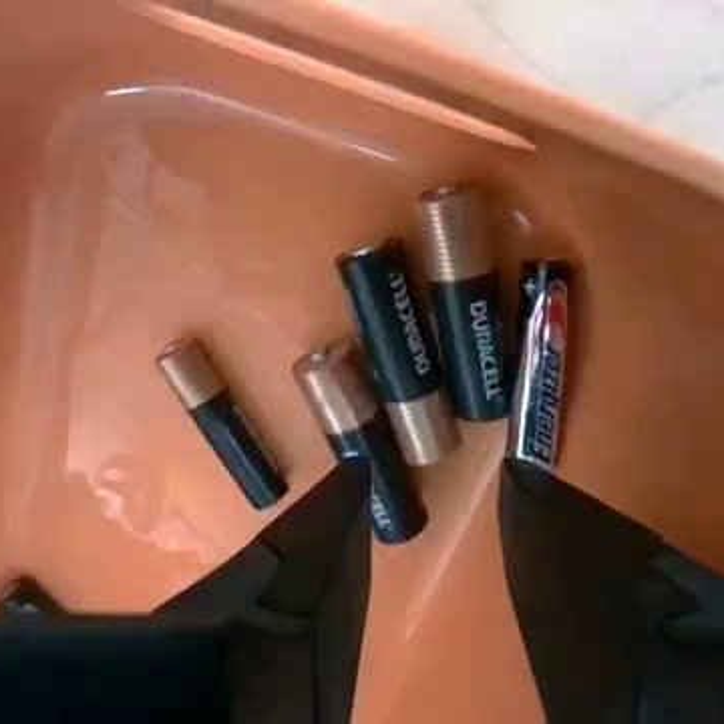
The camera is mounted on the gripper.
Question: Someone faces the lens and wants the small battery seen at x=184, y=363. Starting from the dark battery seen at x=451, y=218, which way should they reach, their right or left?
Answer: right

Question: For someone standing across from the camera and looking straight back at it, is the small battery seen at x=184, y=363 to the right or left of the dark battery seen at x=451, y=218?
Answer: right

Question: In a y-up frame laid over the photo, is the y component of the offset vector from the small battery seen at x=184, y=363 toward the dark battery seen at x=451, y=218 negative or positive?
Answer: positive

